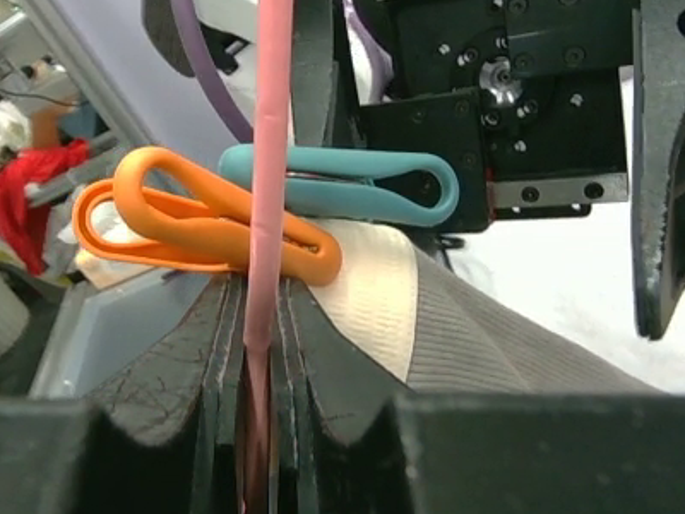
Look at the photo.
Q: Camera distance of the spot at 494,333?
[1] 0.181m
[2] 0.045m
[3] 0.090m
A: [1]
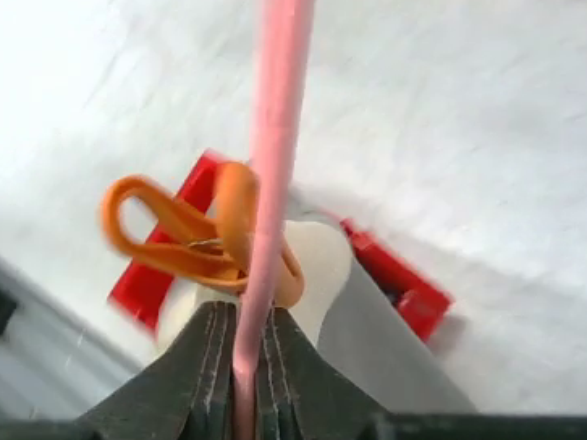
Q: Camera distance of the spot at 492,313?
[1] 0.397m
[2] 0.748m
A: [1]
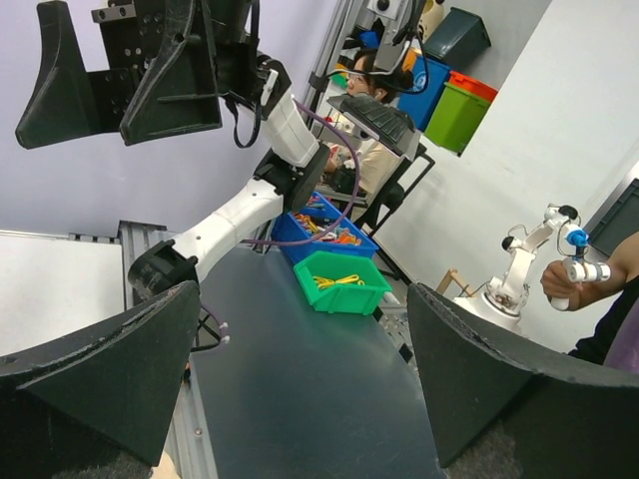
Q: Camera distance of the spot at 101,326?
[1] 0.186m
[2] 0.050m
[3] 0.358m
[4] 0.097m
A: [4]
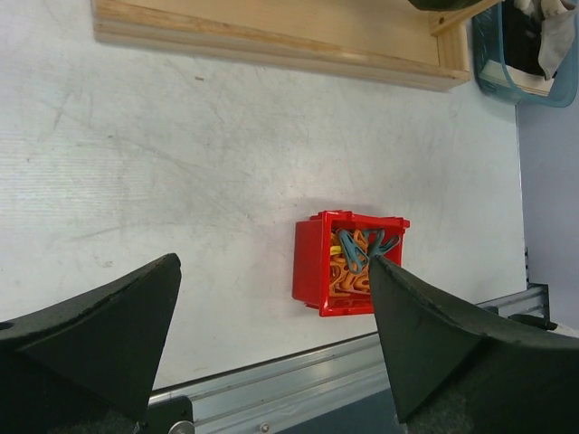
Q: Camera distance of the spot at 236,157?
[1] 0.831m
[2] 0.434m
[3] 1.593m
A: [2]
